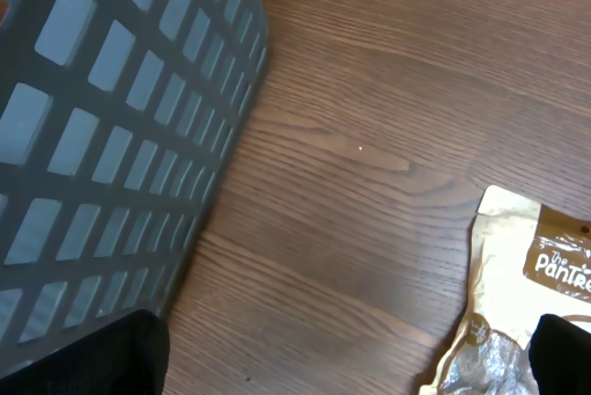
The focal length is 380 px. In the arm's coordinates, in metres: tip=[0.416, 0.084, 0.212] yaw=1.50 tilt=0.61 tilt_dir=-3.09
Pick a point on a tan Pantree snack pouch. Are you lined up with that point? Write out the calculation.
Tan Pantree snack pouch: at (563, 265)
Going straight down, the gripper lands at: (363, 280)
Offset right in the image: about 0.148 m
Offset up in the image: about 0.013 m
Image right, in the arm's axes = (cos(yaw), sin(yaw)) = (cos(1.50), sin(1.50)) = (0.071, 0.997)
Image up, in the arm's axes = (-sin(yaw), cos(yaw)) = (-0.997, 0.071)
Move = offset right * image right + offset up * image up = 0.148 * (0.071, 0.997) + 0.013 * (-0.997, 0.071) = (-0.002, 0.148) m
Target = tip + move = (0.416, 0.084) + (-0.002, 0.148) = (0.414, 0.232) m
Distance to move = sqrt((-0.002)^2 + 0.148^2) = 0.148 m
Lined up (within 0.02 m)? 0.148 >= 0.02, so no
